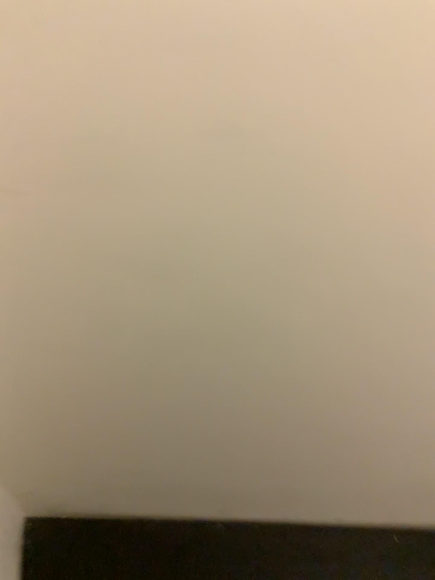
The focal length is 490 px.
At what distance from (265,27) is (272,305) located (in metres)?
0.42

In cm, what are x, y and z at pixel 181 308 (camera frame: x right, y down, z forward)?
(-6, 4, 83)

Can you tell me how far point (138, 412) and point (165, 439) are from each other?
10 cm

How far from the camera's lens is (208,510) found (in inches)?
48.7

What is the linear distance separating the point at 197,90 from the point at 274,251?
0.26m

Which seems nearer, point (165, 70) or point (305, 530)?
point (165, 70)

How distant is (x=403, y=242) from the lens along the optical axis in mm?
705

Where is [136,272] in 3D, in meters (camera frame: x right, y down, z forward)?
(-0.13, -0.02, 0.78)

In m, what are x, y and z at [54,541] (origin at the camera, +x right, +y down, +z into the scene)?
(-0.42, 0.67, 1.26)

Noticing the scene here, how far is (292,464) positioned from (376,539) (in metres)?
0.32

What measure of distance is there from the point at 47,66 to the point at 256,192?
1.01 feet

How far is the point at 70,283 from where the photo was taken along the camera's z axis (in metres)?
0.81

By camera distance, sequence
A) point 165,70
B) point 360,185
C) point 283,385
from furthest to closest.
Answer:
point 283,385 > point 360,185 > point 165,70

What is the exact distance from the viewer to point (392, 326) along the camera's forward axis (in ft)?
2.66

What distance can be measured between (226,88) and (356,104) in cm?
16

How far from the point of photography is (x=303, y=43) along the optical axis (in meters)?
0.56

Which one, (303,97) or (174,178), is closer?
(303,97)

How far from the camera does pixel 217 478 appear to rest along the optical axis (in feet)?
3.77

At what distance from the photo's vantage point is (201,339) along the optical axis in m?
0.87

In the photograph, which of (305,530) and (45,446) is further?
(305,530)

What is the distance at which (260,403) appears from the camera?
0.96 metres

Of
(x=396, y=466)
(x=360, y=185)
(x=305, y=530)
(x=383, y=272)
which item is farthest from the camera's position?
(x=305, y=530)

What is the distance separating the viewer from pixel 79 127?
641 mm
